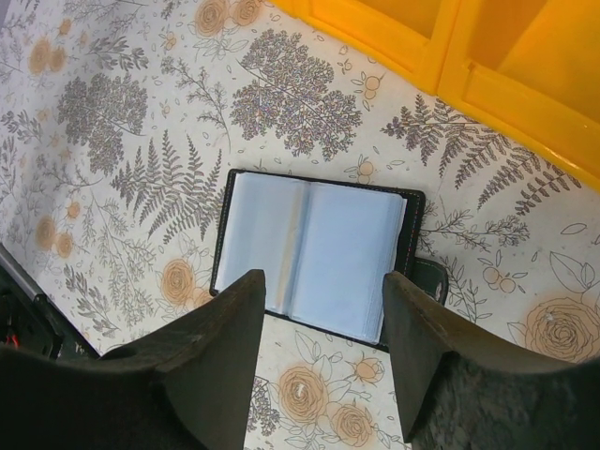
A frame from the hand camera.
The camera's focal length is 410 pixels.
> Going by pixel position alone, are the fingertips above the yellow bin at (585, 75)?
No
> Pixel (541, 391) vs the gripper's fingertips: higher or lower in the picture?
Lower
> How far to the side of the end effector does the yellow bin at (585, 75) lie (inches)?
Right by 5.7 inches
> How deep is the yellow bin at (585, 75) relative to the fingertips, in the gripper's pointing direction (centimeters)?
12.5 centimeters
